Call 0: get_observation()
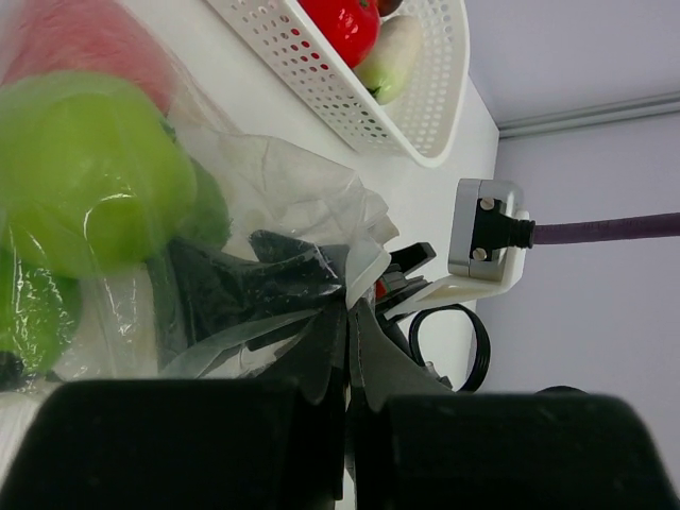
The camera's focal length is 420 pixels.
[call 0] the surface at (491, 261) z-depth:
0.159 m.
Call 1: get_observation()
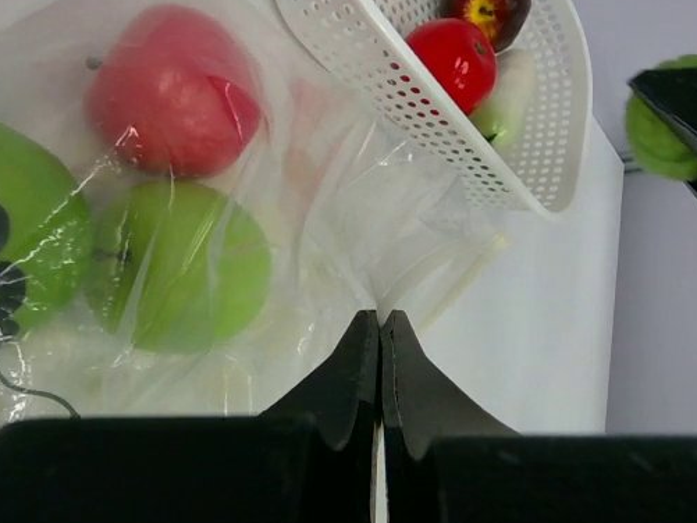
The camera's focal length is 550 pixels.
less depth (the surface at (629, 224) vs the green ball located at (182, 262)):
The green ball located at (182, 262).
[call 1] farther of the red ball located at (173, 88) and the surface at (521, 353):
The surface at (521, 353).
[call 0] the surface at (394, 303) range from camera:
0.182 m.
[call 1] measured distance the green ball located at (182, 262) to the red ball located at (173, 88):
0.077 m.
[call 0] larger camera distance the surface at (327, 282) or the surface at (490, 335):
The surface at (490, 335).
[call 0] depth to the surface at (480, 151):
0.766 m.
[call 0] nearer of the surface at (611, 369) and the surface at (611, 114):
The surface at (611, 369).
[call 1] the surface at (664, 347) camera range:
0.762 m.
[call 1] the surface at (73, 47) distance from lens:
0.263 m.
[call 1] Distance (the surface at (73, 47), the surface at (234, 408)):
0.207 m.
